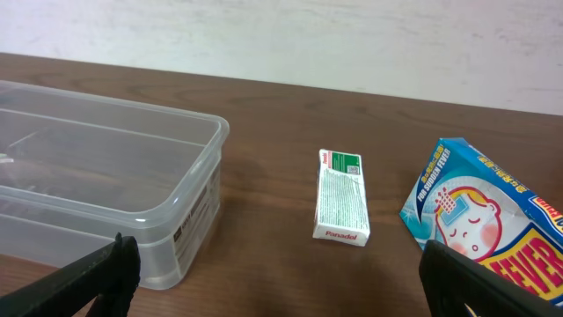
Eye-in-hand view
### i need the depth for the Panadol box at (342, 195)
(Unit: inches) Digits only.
11.6

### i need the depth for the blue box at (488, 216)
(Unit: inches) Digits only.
8.3

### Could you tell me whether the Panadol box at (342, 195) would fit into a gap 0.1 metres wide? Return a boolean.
True

